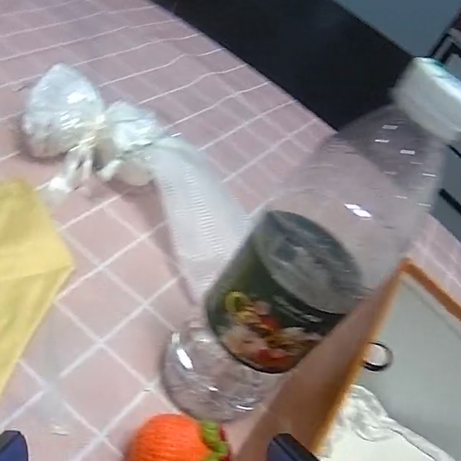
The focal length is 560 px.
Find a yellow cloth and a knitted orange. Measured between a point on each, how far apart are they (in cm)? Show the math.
Yellow cloth: at (7, 255), depth ≈ 32.9 cm
Knitted orange: at (178, 455), depth ≈ 25.4 cm
Difference in the image plane ≈ 14.0 cm
Depth difference = 32.9 - 25.4 = 7.5 cm
Distance = √(difference in the image plane² + depth difference²) = √(14.0² + 7.5²) = 15.9 cm
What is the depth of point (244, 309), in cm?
25.1
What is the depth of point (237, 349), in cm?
26.6
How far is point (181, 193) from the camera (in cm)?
37.2
